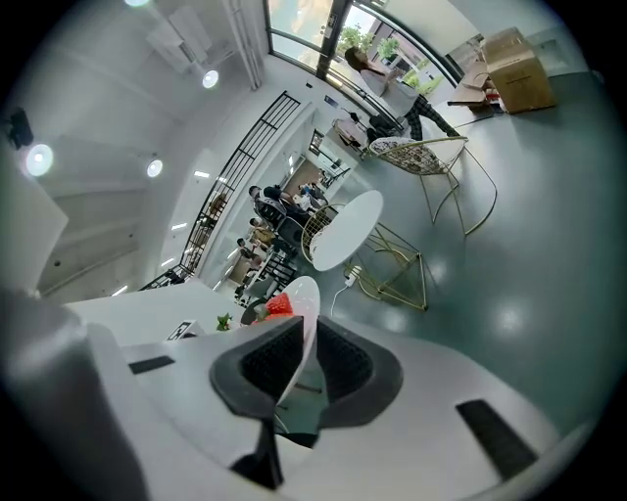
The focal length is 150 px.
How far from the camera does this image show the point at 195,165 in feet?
12.744

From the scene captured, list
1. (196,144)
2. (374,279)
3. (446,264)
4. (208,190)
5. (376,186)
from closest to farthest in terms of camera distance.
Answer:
(446,264) < (374,279) < (376,186) < (196,144) < (208,190)

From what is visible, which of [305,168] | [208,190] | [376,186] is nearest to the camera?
[376,186]

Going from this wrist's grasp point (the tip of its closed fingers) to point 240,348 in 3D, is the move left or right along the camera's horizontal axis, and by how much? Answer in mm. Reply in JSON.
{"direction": "left", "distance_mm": 28}

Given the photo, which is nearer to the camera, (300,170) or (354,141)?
(354,141)

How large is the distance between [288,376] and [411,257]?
120.0 cm

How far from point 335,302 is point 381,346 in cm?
154.9

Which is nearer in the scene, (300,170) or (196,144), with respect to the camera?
(196,144)

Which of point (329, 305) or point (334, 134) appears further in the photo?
point (334, 134)

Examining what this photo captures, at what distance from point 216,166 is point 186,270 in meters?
4.217

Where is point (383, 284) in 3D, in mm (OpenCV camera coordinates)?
(568, 295, 1095)

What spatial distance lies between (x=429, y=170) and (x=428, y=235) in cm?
54.6

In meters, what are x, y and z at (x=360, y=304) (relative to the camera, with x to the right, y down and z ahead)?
(0.412, 0.498, 1.197)

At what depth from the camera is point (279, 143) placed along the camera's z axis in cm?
411.6

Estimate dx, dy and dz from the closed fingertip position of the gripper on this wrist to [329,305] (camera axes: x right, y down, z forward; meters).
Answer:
(0.199, 0.594, 1.457)

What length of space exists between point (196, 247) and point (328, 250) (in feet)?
20.296

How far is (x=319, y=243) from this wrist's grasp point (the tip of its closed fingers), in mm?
837

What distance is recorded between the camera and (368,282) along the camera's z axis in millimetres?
1261

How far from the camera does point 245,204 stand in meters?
4.580

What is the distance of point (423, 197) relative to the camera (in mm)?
1210

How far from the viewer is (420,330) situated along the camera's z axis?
0.659 metres

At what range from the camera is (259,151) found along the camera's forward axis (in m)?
4.202

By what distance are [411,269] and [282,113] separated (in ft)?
18.359

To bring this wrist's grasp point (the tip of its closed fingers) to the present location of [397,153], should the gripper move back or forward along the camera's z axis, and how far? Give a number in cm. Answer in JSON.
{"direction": "forward", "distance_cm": 49.7}

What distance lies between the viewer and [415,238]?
106.7 cm

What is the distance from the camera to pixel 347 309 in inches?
50.58

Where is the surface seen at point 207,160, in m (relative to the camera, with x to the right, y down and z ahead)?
(-3.532, -2.911, 3.950)
